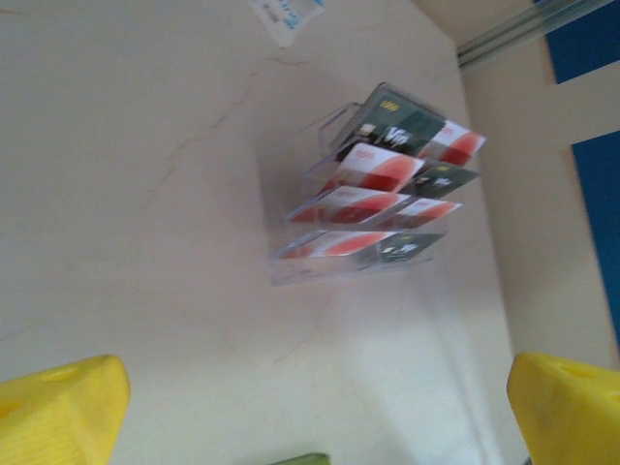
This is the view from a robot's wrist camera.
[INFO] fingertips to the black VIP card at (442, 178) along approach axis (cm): 26.2
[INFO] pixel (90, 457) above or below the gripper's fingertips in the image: below
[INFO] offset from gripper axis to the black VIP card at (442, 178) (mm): 116 to the right, then 34 down
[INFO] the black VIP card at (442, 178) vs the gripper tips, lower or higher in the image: higher
